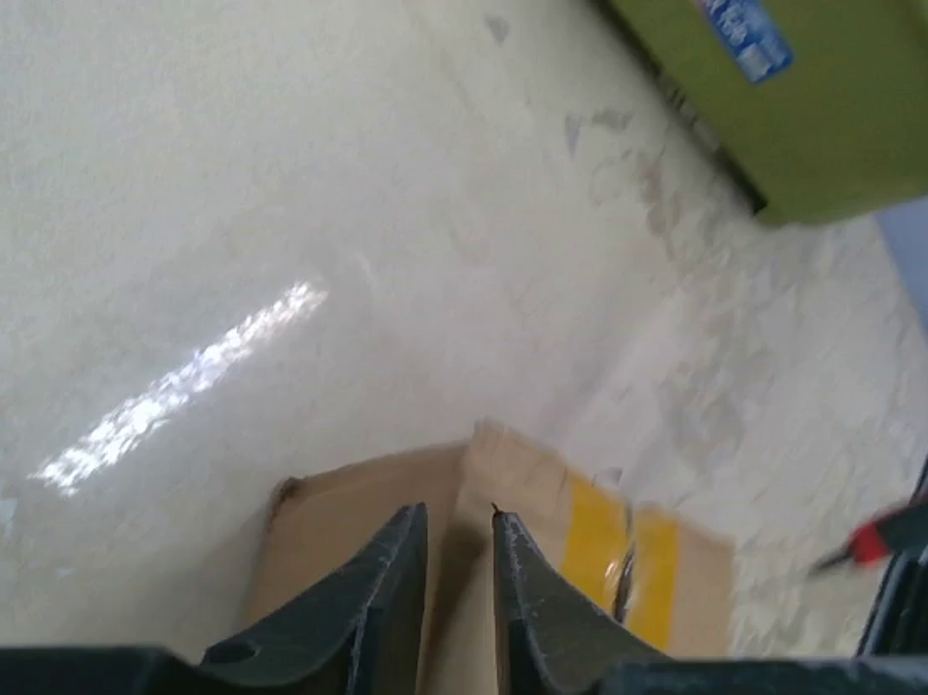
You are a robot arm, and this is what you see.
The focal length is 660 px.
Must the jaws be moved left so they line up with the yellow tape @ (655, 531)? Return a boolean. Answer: false
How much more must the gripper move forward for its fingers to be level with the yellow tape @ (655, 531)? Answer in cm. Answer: Ignoring sideways offset, the yellow tape @ (655, 531) is ahead of the fingertips along the tool axis by 2.2 centimetres.
